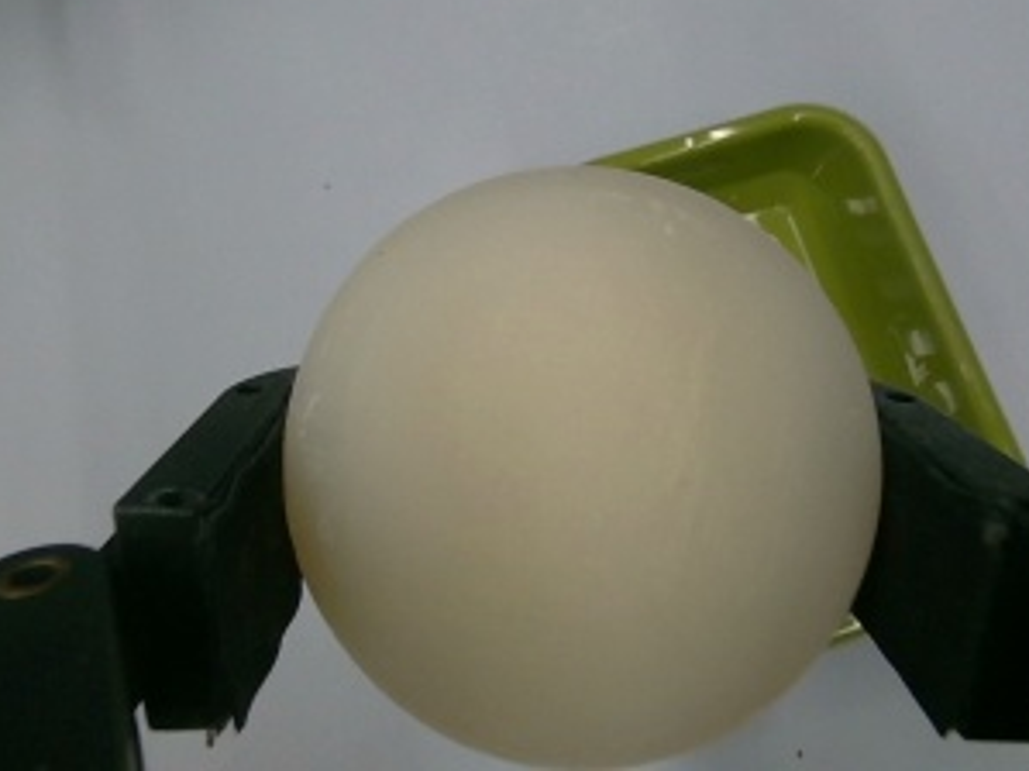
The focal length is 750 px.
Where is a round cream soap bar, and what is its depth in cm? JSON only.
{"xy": [583, 431], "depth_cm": 7.2}
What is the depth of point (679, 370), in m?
0.073
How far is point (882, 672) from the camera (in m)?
0.193
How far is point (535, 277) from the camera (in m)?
0.075
